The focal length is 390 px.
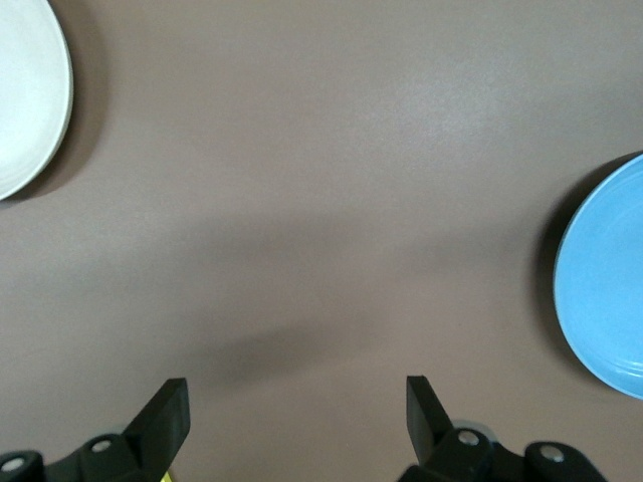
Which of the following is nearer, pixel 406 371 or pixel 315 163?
pixel 315 163

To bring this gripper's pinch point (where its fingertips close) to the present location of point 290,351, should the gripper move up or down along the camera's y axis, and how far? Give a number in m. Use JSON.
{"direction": "down", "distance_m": 0.031}

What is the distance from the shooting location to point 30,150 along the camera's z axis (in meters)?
0.298

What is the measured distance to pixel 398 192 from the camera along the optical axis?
0.300m

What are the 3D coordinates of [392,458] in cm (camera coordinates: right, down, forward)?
(6.0, 18.7, 33.5)

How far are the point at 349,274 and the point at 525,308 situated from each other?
14.4cm

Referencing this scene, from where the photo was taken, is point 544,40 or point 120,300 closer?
point 544,40

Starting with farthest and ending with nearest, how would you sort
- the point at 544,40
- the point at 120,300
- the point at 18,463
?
the point at 120,300, the point at 544,40, the point at 18,463

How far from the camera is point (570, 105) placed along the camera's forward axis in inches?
11.26

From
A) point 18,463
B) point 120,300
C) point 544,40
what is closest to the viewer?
point 18,463

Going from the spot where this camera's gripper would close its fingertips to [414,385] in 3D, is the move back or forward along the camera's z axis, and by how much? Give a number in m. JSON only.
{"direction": "back", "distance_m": 0.025}

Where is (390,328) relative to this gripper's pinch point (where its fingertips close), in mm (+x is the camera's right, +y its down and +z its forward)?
(65, 10, 153)

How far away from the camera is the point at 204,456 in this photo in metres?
0.341

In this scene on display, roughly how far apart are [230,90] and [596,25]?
0.271m

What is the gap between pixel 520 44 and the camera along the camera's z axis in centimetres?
28.1

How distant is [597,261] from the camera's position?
0.295m

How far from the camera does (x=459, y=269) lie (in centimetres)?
30.7

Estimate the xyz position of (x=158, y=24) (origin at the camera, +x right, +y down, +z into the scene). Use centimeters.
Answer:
(-12.4, -16.3, 28.8)

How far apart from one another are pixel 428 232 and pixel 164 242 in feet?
0.692

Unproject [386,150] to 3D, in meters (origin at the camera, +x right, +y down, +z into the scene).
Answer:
(0.048, -0.071, 0.296)

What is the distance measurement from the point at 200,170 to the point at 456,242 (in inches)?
8.20

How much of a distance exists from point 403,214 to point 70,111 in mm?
271

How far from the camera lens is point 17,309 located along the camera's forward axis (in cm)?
32.7

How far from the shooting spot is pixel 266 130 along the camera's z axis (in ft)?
0.974

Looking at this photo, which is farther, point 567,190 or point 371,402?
point 371,402

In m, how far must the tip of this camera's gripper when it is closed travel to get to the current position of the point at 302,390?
0.177

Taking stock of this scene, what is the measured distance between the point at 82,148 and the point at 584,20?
388 millimetres
